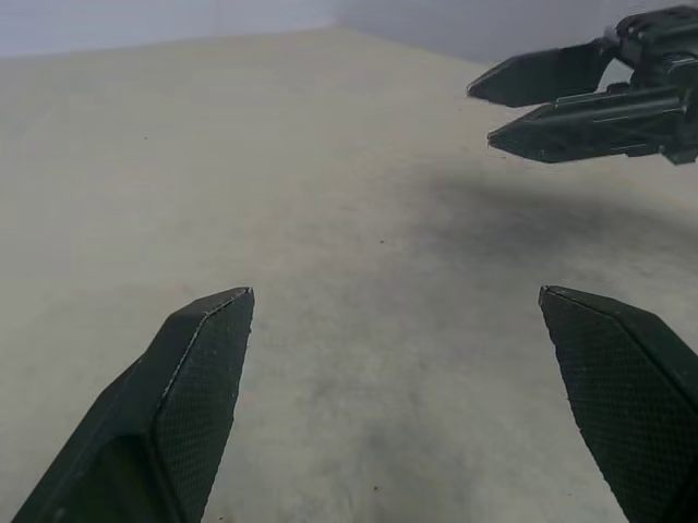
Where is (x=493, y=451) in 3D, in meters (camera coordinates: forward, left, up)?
(0.147, -0.049, -0.065)

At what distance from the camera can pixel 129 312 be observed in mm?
190

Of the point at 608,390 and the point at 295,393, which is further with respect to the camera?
the point at 295,393

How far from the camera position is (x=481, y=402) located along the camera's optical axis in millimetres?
162

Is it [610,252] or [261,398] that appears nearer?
[261,398]

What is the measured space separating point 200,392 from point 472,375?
12.7cm

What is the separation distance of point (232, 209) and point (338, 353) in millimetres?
124

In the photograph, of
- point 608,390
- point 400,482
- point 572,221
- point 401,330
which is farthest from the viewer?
point 572,221

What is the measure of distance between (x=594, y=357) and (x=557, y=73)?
200 millimetres

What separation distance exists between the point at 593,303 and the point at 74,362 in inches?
7.09

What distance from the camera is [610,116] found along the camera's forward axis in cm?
16.3

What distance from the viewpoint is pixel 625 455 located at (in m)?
0.071

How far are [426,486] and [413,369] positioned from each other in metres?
0.046

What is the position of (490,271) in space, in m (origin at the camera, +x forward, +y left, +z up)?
(0.227, -0.073, -0.005)

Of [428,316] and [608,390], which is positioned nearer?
[608,390]

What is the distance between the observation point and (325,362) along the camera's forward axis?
0.172m

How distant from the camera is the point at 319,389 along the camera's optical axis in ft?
0.530

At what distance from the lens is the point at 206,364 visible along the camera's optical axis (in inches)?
2.94

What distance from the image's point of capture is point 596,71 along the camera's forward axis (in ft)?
0.733

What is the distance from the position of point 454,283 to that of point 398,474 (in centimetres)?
10.5

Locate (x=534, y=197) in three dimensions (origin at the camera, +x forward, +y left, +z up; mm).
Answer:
(288, -123, 44)

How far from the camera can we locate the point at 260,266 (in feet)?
0.717

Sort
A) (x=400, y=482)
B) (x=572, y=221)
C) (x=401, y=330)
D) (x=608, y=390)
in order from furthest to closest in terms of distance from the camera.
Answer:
(x=572, y=221), (x=401, y=330), (x=400, y=482), (x=608, y=390)
